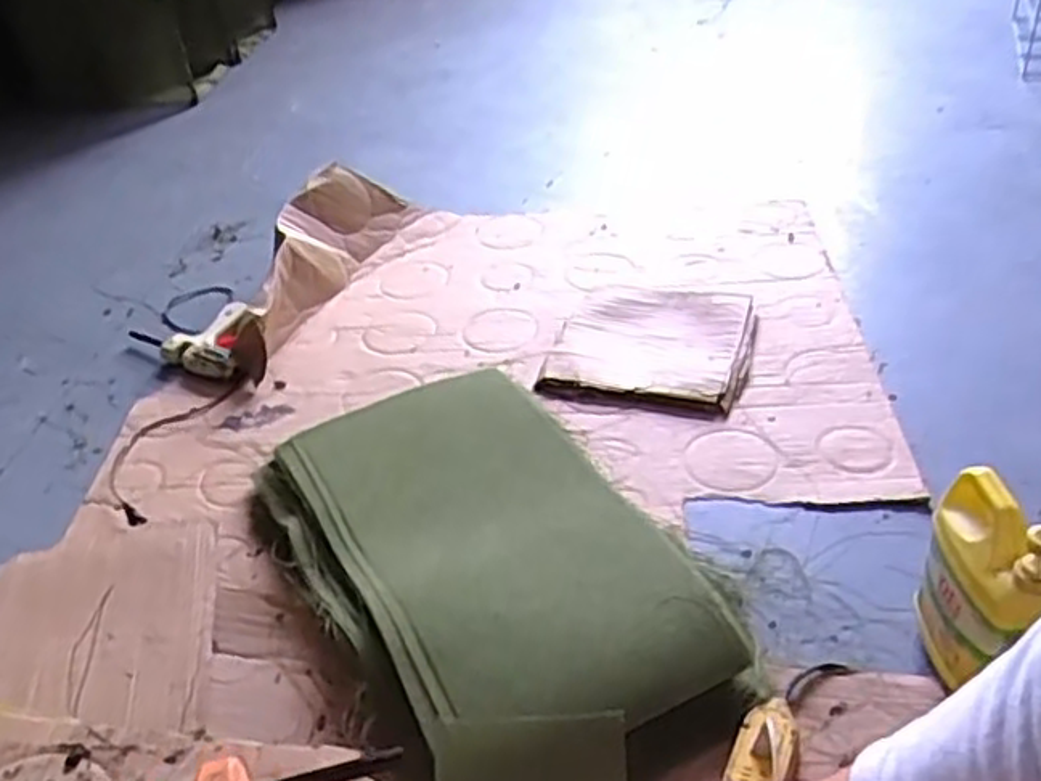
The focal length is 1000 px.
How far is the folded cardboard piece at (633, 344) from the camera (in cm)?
152.3
